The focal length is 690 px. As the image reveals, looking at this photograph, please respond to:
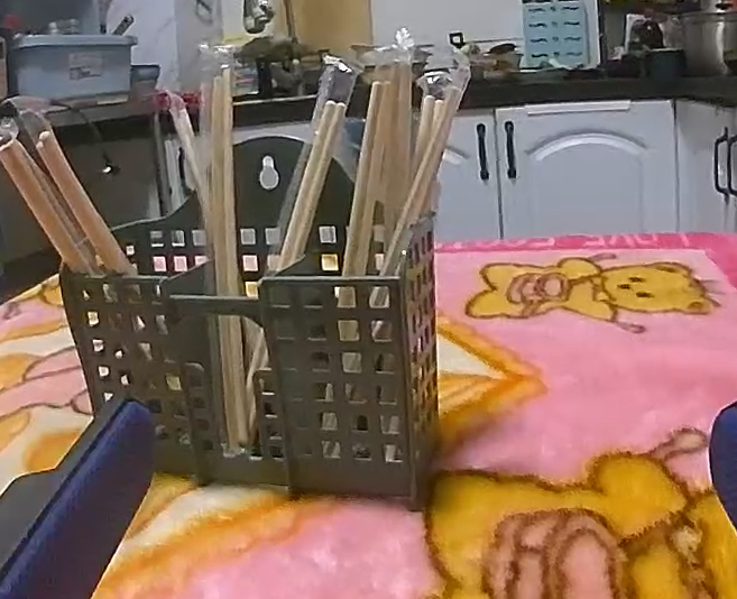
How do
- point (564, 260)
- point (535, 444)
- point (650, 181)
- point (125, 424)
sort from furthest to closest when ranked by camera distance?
point (650, 181) → point (564, 260) → point (535, 444) → point (125, 424)

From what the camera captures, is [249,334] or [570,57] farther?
[570,57]

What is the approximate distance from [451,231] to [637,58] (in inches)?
28.17

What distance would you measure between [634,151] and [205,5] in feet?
4.641

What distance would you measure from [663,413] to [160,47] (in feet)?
6.307

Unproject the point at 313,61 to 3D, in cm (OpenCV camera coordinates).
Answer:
(-17.7, -72.6, 202.4)

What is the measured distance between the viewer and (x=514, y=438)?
0.349 meters

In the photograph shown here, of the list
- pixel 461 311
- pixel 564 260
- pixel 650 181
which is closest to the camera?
pixel 461 311

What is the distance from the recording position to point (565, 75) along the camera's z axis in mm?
1565

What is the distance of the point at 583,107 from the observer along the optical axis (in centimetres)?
143.2

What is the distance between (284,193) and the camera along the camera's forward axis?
0.352 meters

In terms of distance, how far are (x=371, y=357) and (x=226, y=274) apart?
0.094 metres

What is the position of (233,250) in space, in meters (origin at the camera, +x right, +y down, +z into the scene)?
(-0.067, -0.023, 0.339)

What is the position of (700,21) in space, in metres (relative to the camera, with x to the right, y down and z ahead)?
(0.746, -0.616, 1.331)

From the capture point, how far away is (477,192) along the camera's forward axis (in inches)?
61.00

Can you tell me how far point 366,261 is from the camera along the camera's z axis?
0.341 meters

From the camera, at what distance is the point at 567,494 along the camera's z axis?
0.965 feet

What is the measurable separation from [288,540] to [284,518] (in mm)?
16

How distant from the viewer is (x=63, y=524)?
0.274ft

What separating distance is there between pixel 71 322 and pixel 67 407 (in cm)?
13.5

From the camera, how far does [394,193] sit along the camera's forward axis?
0.334 m

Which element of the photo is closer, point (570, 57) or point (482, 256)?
point (482, 256)
